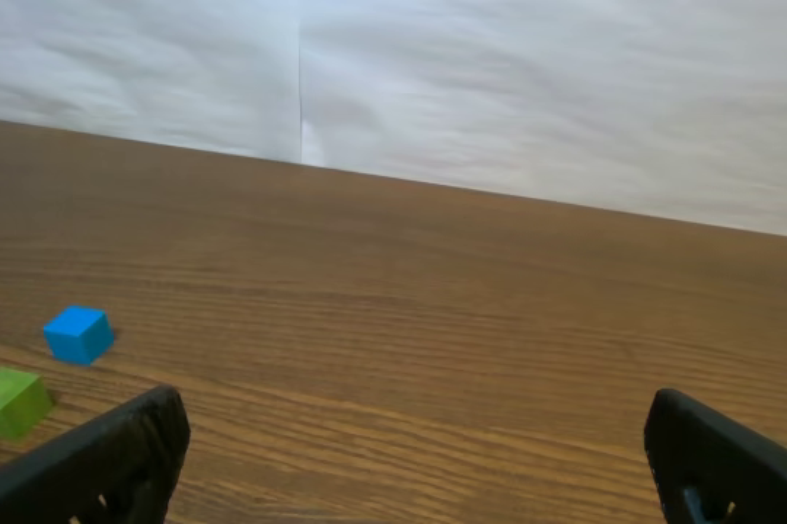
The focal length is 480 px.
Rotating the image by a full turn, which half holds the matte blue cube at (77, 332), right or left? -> left
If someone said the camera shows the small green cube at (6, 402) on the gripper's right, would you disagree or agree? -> disagree
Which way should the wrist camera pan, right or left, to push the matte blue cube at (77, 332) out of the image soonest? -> right
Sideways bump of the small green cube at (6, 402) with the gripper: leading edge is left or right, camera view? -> left
